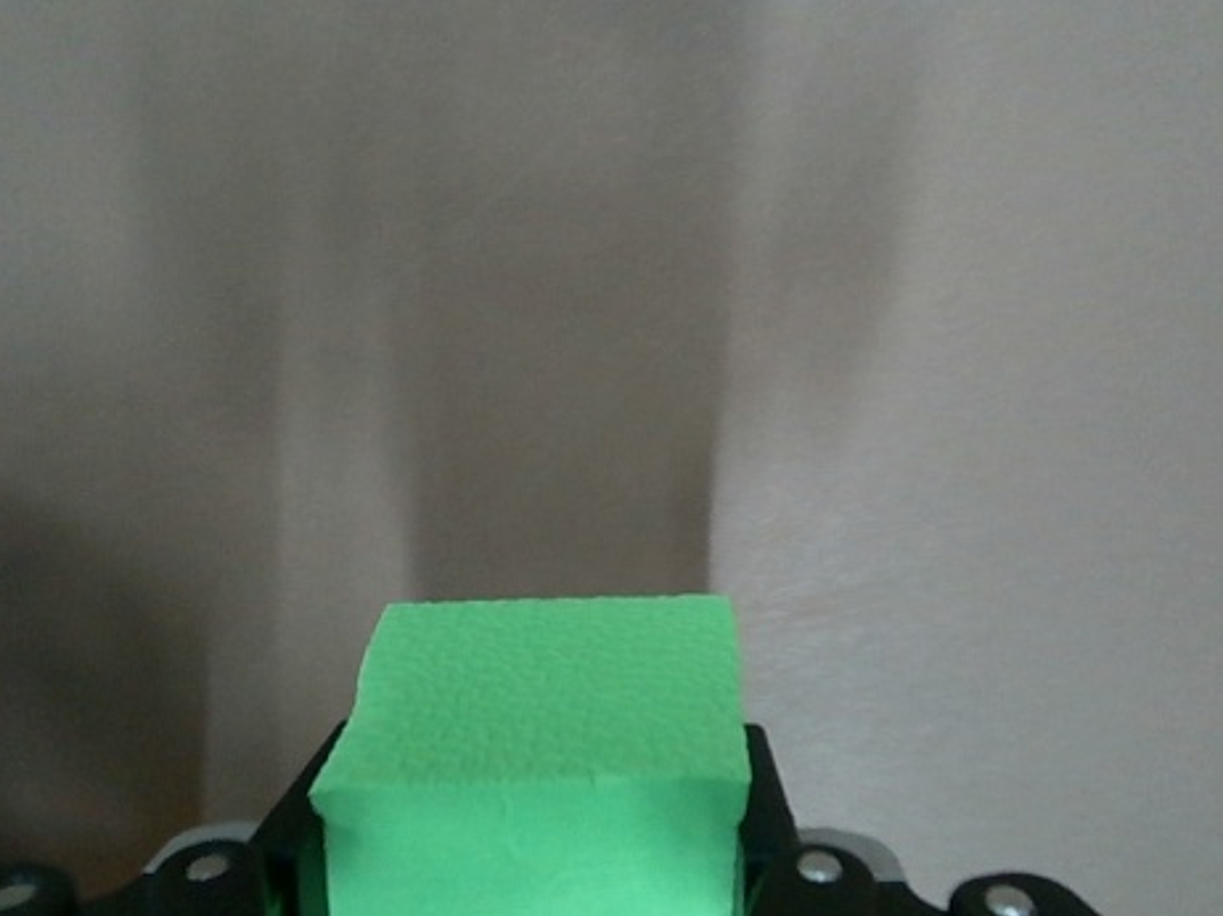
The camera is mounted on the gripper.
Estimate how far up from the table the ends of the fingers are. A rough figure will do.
around 6 cm
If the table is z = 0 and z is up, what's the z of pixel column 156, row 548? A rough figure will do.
around 0 cm
